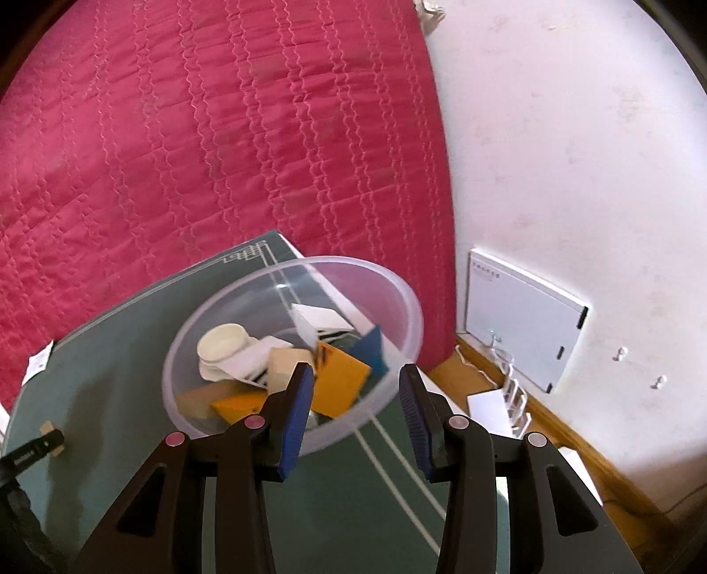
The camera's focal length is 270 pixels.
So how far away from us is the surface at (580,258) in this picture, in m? From the lens, the surface at (580,258) is about 0.432 m away.
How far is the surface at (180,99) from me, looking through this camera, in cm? From the lens, the surface at (180,99) is about 32.4 cm away.
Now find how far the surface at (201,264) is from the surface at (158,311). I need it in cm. The direct distance between the surface at (158,311) and the surface at (201,264) works out to 14.9 cm.
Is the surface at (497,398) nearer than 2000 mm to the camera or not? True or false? true
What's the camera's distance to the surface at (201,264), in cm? The surface at (201,264) appears at a camera distance of 46.3 cm.
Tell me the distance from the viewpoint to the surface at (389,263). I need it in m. Relative to the camera, the surface at (389,263) sits at a depth of 0.685 m.
